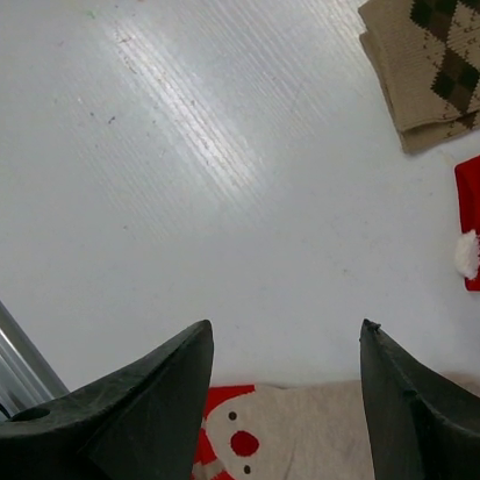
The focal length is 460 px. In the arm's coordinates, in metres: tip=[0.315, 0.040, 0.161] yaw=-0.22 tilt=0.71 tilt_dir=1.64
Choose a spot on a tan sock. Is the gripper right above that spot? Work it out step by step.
Tan sock: pixel (458, 64)
Spot straight below the gripper: (352, 260)
Error right in the image ≈ 0.057 m
Error up in the image ≈ 0.111 m
Image right, in the arm's axes = (cos(yaw), sin(yaw)) = (cos(-0.22), sin(-0.22)) = (0.976, -0.218)
Image up, in the arm's axes = (-sin(yaw), cos(yaw)) = (0.218, 0.976)
Move = error right · image right + error up · image up = 0.057 · (0.976, -0.218) + 0.111 · (0.218, 0.976) = (0.080, 0.096) m
Goal = tip + move = (0.315, 0.040) + (0.080, 0.096) = (0.395, 0.136) m
Length of the move = √(0.080² + 0.096²) = 0.125 m
Lined up (within 0.02 m)? 0.125 ≥ 0.02, so no
